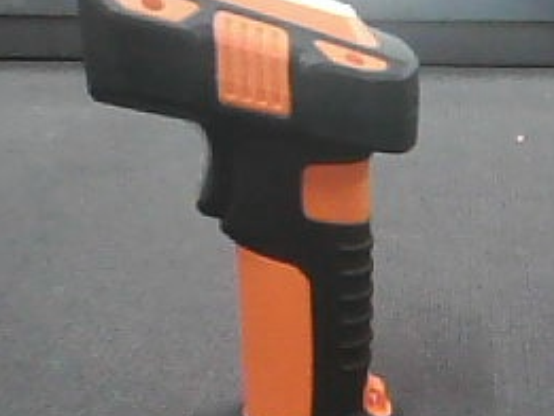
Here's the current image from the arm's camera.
> What's the range from the camera to the surface at (293, 327)?
33.8 cm
> The surface at (319, 387) is how far from the camera?
34.6 cm
> How far does the camera sit from the surface at (546, 22)?
89.7 cm
> Depth check: which is nearer the camera, the surface at (117, 136) or the surface at (408, 100)?
The surface at (408, 100)
> The surface at (28, 285) and the surface at (423, 344): which of them is farther from the lens?
The surface at (28, 285)
> Measure how far the surface at (28, 285) and the surface at (117, 136) are from each other.
25.0 cm
> Determine the distance from the surface at (408, 100) to the surface at (423, 344).
18.4 cm
